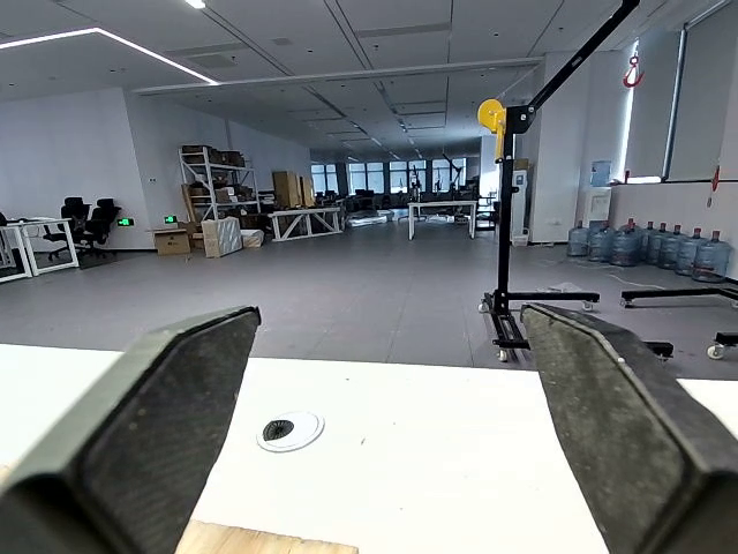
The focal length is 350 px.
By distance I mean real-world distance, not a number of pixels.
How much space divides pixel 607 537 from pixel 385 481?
0.22m

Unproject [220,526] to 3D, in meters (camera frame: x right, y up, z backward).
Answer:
(-0.090, -0.132, -0.199)

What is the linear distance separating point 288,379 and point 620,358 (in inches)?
15.08

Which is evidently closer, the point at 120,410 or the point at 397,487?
the point at 120,410

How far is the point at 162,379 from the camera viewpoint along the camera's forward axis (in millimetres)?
61

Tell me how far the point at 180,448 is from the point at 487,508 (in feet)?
0.76

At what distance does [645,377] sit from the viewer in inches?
2.32

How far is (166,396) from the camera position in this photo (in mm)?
61

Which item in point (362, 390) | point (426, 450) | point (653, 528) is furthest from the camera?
point (362, 390)

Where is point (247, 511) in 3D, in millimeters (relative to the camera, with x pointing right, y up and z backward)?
(-90, -149, -240)

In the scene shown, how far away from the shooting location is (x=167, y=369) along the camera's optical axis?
62 mm

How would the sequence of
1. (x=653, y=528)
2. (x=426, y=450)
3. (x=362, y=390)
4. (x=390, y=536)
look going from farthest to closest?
(x=362, y=390) > (x=426, y=450) > (x=390, y=536) > (x=653, y=528)

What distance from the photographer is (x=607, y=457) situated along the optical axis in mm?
63

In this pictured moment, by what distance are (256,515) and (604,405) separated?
248 mm

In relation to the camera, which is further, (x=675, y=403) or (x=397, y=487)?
(x=397, y=487)

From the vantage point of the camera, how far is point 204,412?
0.232 ft

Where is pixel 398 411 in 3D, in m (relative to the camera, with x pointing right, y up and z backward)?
(0.019, -0.113, -0.337)

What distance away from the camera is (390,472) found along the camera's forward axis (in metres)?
0.27

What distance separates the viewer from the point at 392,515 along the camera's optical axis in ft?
0.76

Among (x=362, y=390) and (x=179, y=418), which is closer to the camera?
(x=179, y=418)

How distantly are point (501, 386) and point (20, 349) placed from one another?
0.69m

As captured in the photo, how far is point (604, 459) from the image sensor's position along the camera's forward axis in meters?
0.06
